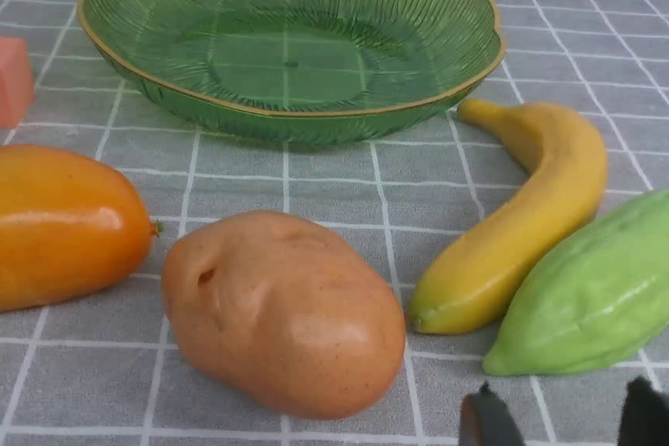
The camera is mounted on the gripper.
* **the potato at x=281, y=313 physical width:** 3.5 in
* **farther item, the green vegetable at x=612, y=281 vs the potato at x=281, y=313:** the green vegetable
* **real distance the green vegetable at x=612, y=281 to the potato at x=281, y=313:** 5.0 in
